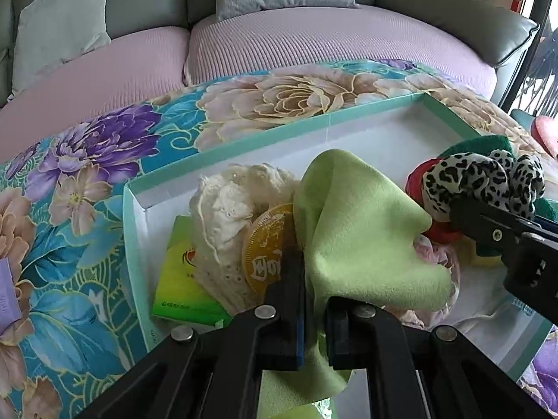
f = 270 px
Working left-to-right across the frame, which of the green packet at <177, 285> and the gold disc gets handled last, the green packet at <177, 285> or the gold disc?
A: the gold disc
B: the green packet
A

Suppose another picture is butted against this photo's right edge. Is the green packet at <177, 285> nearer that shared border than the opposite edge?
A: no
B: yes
A

